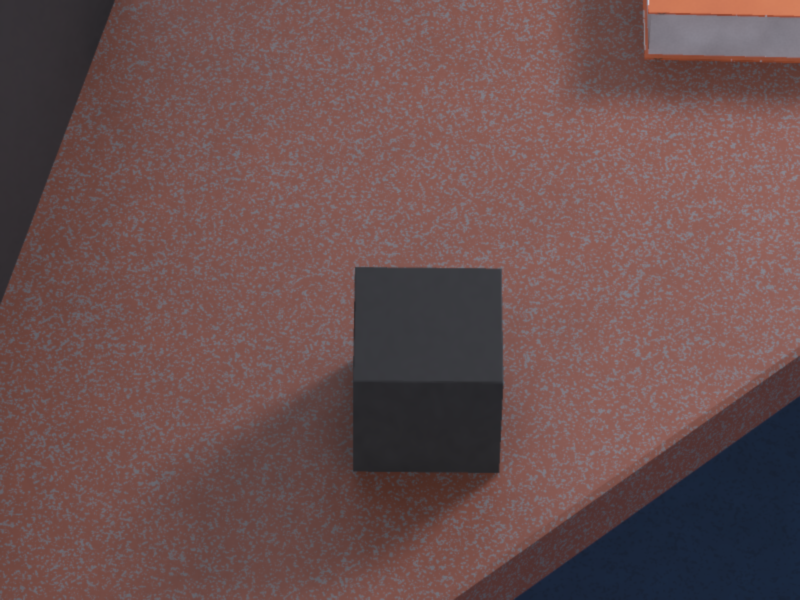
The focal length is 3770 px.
Question: The block near (427, 369) to the spot at pixel (748, 54), how far (metres)? Answer in JSON.
Answer: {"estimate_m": 0.24}

Question: Find the distance between the spot at pixel (619, 4) and the spot at pixel (315, 307). I need it in metres. Answer in JSON.
Answer: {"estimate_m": 0.19}

Question: In this picture, how far from the camera is the block near (427, 369) (metres)? Answer in JSON.
Answer: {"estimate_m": 1.28}

Question: Say how far the spot at pixel (299, 39) is from the spot at pixel (459, 428). I need it in metres. Answer in JSON.
Answer: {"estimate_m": 0.22}

